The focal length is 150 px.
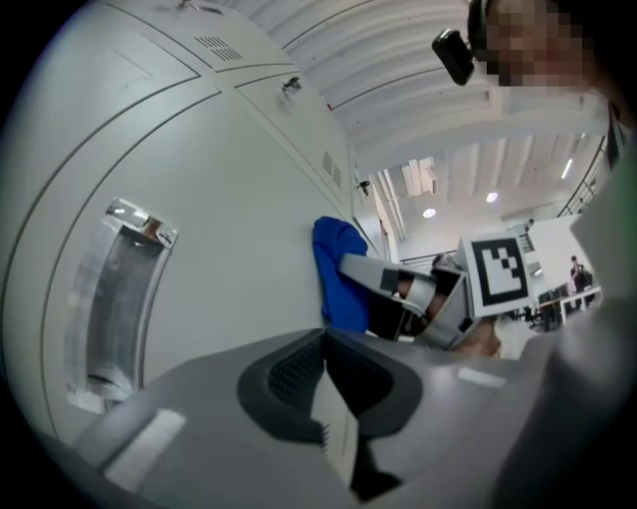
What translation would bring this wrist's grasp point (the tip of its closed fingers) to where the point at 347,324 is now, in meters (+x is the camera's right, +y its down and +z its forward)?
(0.022, 0.023, 0.044)

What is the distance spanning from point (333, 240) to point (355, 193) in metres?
0.261

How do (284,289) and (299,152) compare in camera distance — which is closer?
(284,289)

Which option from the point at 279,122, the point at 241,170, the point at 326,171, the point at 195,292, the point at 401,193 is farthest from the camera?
the point at 401,193

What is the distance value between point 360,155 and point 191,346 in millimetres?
1798

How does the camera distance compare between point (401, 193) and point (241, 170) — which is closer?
point (241, 170)

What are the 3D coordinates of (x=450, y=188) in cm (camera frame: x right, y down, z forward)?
(393.6, -201.1, 348.1)

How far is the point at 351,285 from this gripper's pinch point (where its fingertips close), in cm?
6.5

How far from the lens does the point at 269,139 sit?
143 mm

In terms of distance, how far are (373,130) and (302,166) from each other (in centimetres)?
165.5

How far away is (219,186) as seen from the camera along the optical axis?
0.092 m

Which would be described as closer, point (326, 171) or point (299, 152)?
point (299, 152)

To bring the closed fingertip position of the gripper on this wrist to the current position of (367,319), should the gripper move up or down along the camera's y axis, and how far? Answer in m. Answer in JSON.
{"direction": "down", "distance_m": 0.023}

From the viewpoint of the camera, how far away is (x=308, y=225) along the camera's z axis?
17.4cm

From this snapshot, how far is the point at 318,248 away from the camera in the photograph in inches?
6.76

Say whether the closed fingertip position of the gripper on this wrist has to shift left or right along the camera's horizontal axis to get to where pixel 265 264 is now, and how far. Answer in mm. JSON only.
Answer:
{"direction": "left", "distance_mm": 52}

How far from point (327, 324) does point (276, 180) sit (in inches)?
6.74

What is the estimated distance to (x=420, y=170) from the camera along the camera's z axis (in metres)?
3.535

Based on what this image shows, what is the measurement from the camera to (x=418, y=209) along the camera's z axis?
169.98 inches

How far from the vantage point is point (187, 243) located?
0.071m

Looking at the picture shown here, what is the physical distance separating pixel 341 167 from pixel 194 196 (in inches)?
13.37

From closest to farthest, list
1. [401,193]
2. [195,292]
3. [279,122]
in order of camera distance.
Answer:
[195,292]
[279,122]
[401,193]

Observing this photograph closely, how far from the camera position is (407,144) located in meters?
1.153

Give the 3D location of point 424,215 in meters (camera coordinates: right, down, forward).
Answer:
(3.366, -1.276, 4.203)

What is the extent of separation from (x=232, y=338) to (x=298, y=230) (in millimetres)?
116

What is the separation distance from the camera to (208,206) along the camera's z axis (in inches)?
3.32

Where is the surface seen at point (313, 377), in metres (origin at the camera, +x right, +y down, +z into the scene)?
(-0.005, 0.085, 0.087)
